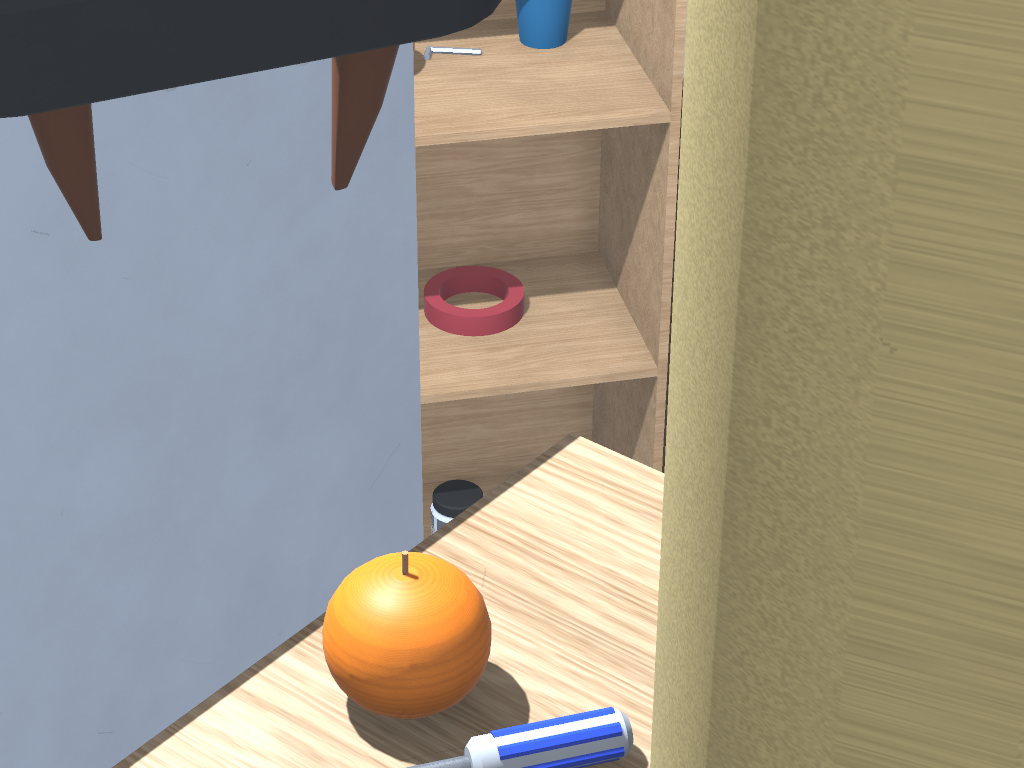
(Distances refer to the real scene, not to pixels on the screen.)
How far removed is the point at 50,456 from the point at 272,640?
0.21m

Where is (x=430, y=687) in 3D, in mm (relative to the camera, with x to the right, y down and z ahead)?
(-31, 115, 822)

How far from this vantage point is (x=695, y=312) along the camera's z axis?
22.2 cm

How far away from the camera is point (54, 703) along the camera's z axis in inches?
37.57

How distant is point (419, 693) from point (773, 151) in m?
0.64

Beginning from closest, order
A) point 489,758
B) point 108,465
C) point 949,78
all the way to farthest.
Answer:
point 949,78 → point 489,758 → point 108,465

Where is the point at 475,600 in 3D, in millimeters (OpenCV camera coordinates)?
(-14, 84, 837)

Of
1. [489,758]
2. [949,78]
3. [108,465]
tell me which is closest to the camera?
[949,78]

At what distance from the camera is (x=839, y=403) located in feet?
0.67

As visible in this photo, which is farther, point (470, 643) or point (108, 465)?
point (108, 465)

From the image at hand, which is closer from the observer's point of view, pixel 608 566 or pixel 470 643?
pixel 470 643

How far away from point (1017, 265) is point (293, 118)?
778 mm

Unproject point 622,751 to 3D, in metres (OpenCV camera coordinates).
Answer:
(0.042, 0.140, 0.824)

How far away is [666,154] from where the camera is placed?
2129 mm

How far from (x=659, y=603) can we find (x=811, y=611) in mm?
36

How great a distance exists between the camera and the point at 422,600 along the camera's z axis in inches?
32.38

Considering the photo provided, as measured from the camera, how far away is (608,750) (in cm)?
82.2

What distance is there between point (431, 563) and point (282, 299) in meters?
0.19

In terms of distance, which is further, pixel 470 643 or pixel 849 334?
pixel 470 643

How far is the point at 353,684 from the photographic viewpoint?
2.717ft

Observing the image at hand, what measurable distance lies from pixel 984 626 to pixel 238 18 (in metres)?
0.35

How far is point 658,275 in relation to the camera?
2212 mm

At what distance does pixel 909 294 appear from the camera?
192 mm
